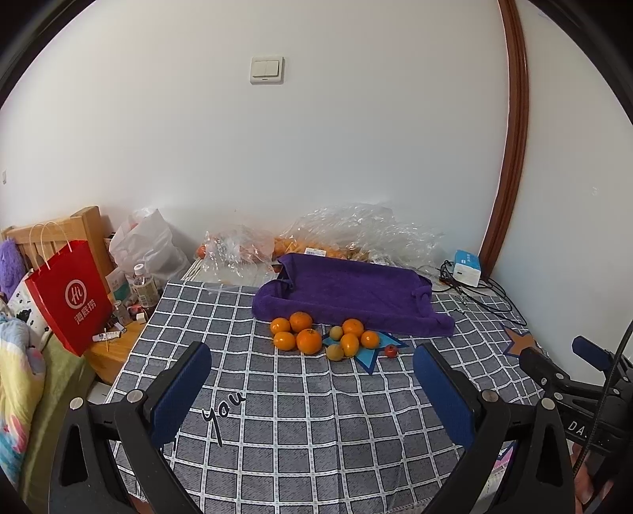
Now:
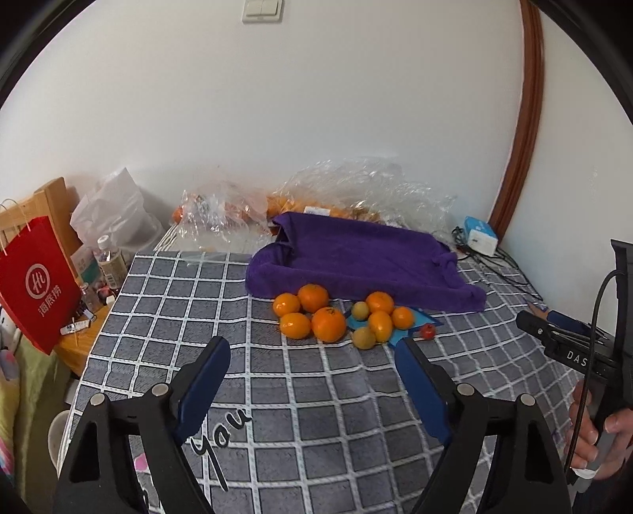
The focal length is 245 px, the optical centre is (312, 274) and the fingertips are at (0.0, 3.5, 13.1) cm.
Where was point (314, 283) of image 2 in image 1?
[303, 311]
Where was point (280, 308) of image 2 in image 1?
[275, 328]
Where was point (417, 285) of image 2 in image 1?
[390, 314]
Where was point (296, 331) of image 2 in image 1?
[285, 344]
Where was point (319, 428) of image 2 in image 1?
[292, 410]
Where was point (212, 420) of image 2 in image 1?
[219, 398]
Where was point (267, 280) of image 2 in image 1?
[268, 308]
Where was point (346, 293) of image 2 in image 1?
[328, 320]
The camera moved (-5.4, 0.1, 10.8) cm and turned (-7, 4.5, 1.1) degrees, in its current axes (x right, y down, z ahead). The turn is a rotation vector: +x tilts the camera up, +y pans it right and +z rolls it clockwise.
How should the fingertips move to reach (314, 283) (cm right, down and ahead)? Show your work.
In image 1: (303, 311)
Lens distortion: small
Without the rotation = (303, 311) rotated by (7, -4.5, -1.1) degrees = (284, 281)
Parallax in x = 284 - 314 = -30 px
Pixels from centre = 284 - 312 = -28 px
Depth = (focal length * move right - pixels from centre * move ahead) / parallax = (245 * (-5.4) - (-28) * 10.8) / (-30) = (-1323 - (-302.4)) / (-30) = -1020.6 / (-30) = 34.0 cm
Right of the camera = (x - centre x) * depth / focal length = (314 - 312) * 34.0 / 245 = 0.3 cm
Down from the camera = (y - centre y) * depth / focal length = (283 - 274) * 34.0 / 245 = 1.2 cm
Offset = (right, down, depth) - fingertips = (0.3, 1.2, 34.0) - (0.0, 3.5, 13.1) = (0.3, -2.3, 20.9) cm
Between the fingers? no
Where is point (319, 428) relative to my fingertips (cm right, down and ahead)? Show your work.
In image 1: (292, 410)
Lens distortion: significant, but it mostly cancels in the depth
Without the rotation = (292, 410) rotated by (7, -4.5, -1.1) degrees = (276, 375)
Parallax in y = 375 - 428 = -53 px
Pixels from centre = 375 - 274 = 101 px
Depth = (focal length * move down - pixels from centre * move ahead) / parallax = (245 * 0.1 - 101 * 10.8) / (-53) = (24.5 - 1090.8) / (-53) = -1066.3 / (-53) = 20.1 cm
Right of the camera ≈ 0.7 cm
Down from the camera ≈ 14.8 cm
Offset = (right, down, depth) - fingertips = (0.7, 14.8, 20.1) - (0.0, 3.5, 13.1) = (0.7, 11.3, 7.0) cm
Between the fingers? no
